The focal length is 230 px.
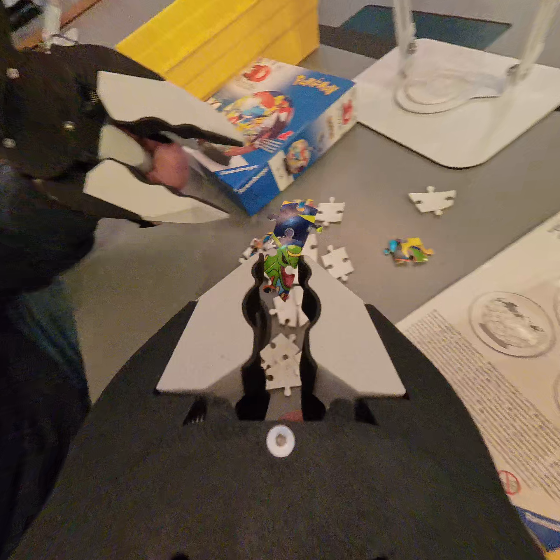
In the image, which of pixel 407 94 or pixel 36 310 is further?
pixel 36 310

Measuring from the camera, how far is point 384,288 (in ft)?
0.713

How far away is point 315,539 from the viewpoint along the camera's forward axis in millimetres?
38

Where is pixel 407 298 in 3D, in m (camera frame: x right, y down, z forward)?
(0.113, 0.017, 0.208)

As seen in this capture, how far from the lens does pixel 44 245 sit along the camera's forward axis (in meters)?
0.268

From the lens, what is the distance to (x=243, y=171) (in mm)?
264

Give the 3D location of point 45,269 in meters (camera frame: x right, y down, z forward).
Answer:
(-0.296, -0.013, 0.296)

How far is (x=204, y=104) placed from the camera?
14.7 centimetres

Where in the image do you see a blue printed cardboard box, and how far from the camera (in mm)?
[291,127], 271 mm

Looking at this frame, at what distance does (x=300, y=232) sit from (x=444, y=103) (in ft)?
0.914

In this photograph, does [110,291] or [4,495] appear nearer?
[4,495]

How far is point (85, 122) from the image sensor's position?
151 millimetres

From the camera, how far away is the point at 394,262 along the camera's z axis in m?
0.225

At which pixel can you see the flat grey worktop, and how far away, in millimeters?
(393, 169), 268 millimeters

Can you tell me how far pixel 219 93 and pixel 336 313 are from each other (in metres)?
0.403

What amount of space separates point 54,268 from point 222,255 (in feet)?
0.733

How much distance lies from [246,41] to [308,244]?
32.3cm

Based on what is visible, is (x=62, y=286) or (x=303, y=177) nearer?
(x=303, y=177)

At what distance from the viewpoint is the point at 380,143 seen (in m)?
0.289
